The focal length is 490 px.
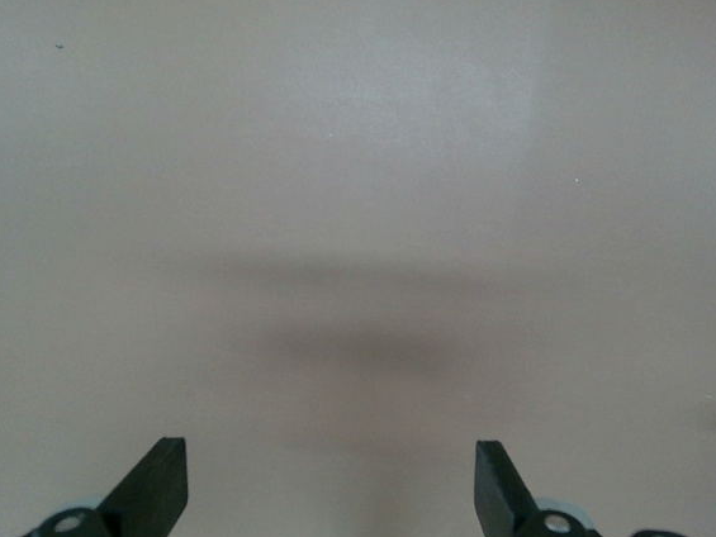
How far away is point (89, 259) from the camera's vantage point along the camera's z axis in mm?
564

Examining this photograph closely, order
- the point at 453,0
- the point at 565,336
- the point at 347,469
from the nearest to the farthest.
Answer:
the point at 453,0
the point at 565,336
the point at 347,469

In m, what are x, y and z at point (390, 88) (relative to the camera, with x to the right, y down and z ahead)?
(0.035, -0.188, 0.510)

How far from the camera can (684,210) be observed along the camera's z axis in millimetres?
518

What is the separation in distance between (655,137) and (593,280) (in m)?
0.16

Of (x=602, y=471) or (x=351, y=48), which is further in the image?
(x=602, y=471)

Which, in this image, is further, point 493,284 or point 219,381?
point 219,381

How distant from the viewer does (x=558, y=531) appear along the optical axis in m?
0.10

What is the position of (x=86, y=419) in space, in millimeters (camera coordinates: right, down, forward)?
(-334, 187, 605)

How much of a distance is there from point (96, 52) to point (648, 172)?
59.9 cm

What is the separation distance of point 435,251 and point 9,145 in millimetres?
486

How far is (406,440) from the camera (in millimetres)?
588

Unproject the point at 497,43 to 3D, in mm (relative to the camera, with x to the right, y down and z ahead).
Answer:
(142, -230, 495)

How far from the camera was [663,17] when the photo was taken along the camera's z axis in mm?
482

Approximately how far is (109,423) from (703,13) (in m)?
0.80

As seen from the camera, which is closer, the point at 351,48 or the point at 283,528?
the point at 351,48

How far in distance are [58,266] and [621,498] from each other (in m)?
0.72

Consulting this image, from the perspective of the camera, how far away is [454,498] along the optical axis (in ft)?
1.97

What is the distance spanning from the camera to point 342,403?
0.58 metres

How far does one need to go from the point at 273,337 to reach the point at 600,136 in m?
0.42

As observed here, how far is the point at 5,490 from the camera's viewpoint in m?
0.63

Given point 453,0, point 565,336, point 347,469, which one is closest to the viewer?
point 453,0

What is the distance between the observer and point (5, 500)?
2.078 feet
